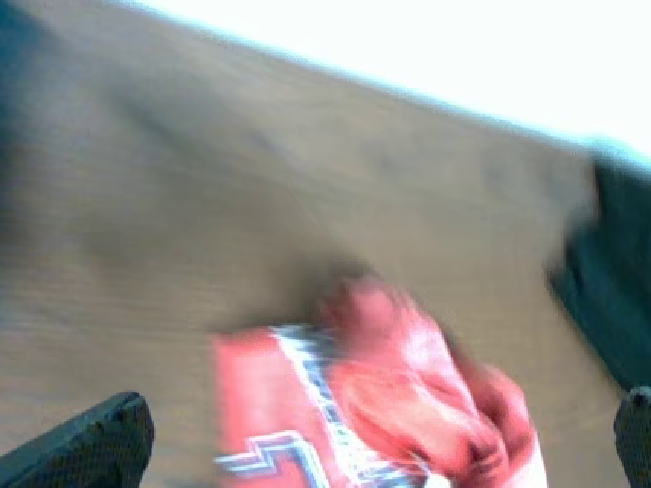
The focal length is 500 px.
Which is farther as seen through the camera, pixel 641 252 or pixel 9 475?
pixel 641 252

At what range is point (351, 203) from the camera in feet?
1.332

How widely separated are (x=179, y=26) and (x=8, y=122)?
0.473 ft

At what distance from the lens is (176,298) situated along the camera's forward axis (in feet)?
1.051

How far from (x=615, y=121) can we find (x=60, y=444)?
2.226 feet

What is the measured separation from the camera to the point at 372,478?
24.9 cm

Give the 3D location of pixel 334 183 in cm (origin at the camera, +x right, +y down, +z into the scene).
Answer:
(0.9, -4.9, 40.5)

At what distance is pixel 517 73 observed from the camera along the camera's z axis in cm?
50.0

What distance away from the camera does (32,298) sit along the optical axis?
0.289 meters

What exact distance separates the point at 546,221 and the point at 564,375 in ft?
0.540

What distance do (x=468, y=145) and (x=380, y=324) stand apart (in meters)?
0.289

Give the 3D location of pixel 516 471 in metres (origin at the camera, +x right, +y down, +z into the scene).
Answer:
(0.098, 0.117, 0.244)

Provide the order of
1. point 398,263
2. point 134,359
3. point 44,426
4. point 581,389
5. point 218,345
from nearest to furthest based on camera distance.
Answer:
point 44,426 < point 134,359 < point 218,345 < point 398,263 < point 581,389

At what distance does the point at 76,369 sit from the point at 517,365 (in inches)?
13.13

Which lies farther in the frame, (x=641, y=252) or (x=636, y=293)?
(x=641, y=252)

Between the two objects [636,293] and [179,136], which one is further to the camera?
[636,293]

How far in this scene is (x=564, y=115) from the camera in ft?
1.868

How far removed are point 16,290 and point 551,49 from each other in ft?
1.584

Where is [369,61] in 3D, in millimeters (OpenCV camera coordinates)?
(44, -176, 477)

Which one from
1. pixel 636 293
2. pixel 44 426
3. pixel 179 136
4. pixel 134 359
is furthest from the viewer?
pixel 636 293

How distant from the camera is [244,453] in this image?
271 millimetres

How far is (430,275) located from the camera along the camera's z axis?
414 millimetres

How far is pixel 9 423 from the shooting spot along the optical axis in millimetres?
265
